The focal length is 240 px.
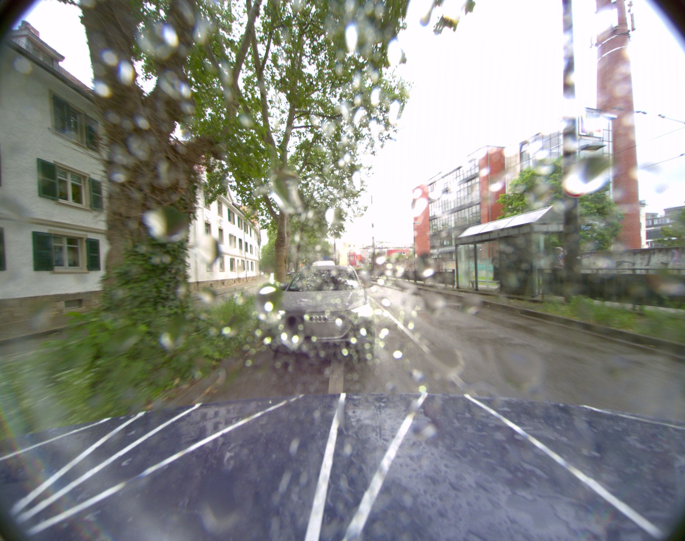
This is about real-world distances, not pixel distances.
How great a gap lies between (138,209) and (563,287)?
33.7ft

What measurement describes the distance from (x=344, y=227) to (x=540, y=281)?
1621cm

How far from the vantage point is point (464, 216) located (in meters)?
37.7

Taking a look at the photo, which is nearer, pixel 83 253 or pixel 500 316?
pixel 500 316

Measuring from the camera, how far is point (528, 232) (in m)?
8.23

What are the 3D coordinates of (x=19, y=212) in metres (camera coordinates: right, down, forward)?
(-12.05, -2.24, 8.92)

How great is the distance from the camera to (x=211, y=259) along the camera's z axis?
23.4 metres

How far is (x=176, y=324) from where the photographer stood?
11.9 feet

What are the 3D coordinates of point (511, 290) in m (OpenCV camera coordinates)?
(6.32, 0.67, 9.06)

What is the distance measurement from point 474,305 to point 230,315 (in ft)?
28.8

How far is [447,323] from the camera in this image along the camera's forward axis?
22.2 ft

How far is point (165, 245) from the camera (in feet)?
12.0

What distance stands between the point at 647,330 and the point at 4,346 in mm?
14861

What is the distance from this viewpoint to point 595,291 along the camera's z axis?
6483mm

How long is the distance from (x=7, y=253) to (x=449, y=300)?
680 inches

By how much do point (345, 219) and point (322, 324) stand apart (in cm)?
1614

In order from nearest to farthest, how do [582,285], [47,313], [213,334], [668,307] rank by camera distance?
[213,334] < [668,307] < [582,285] < [47,313]

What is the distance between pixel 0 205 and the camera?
8.49 metres

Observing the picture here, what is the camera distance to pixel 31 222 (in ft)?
30.2

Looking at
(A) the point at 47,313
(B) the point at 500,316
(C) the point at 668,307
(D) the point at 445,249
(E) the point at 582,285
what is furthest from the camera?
(D) the point at 445,249

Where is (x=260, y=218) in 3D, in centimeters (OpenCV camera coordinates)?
(-680, -446, 1969)

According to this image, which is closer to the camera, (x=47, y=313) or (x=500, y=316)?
(x=500, y=316)

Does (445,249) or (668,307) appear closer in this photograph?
(668,307)
